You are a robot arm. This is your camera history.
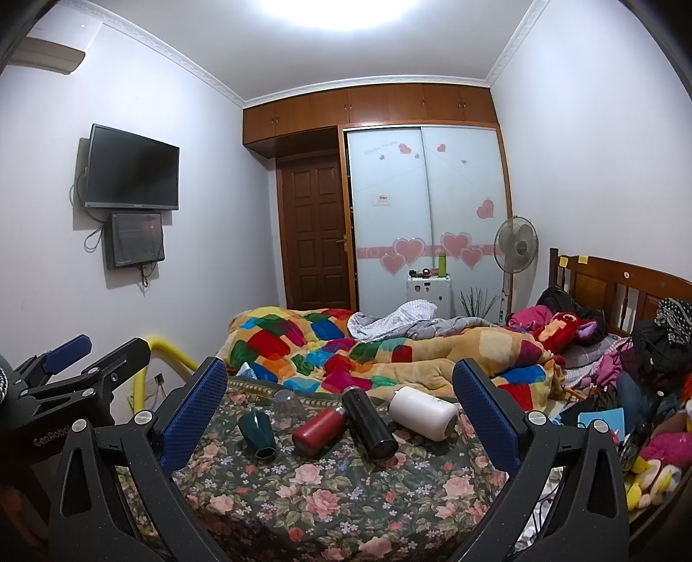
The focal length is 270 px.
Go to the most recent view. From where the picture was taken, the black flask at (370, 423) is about eighteen inches away.
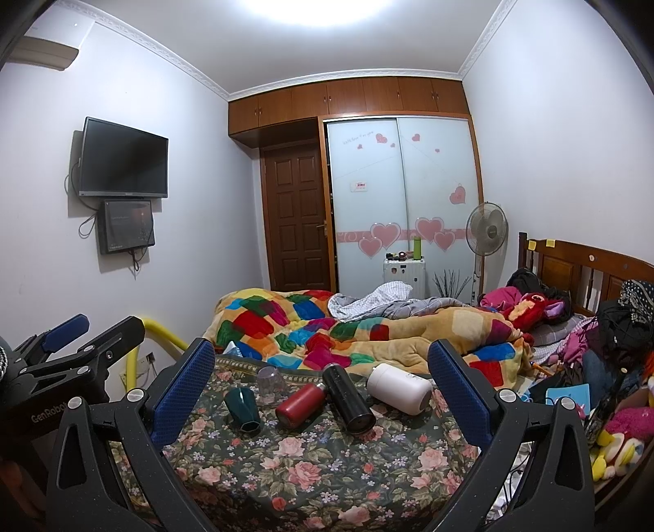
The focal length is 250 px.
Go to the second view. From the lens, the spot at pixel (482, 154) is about seventy-three inches away.
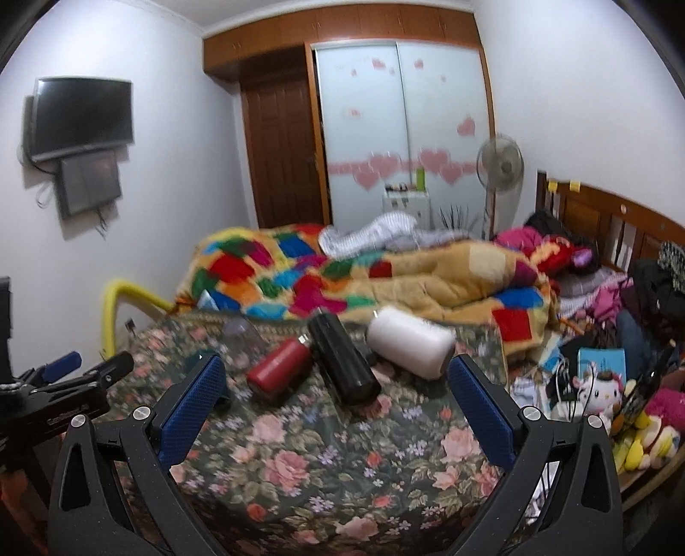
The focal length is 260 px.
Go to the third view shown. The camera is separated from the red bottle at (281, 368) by fifteen inches.
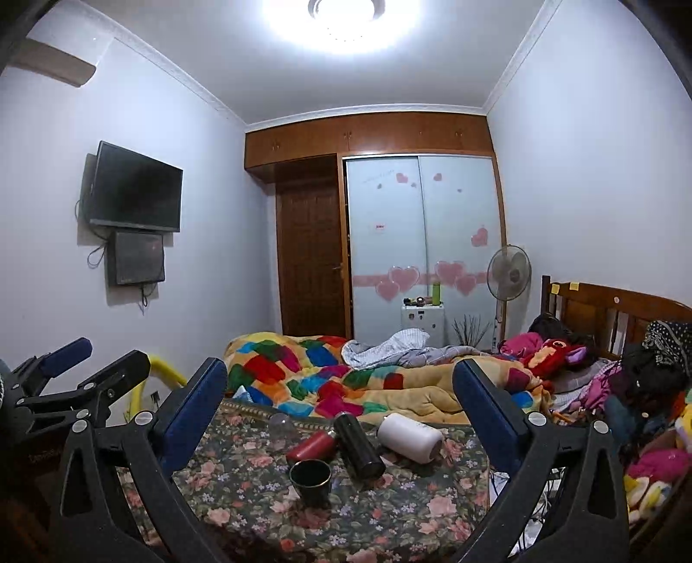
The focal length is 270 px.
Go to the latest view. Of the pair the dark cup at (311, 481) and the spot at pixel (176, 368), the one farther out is the spot at pixel (176, 368).
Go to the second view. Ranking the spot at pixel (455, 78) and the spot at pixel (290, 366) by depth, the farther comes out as the spot at pixel (455, 78).
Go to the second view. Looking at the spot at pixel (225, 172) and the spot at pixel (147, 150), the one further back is the spot at pixel (225, 172).
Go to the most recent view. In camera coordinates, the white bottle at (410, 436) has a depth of nineteen inches.
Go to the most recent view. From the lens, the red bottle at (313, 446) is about nineteen inches away.
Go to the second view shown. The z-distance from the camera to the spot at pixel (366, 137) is eighty-five inches.
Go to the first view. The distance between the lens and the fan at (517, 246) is sixty-three inches.
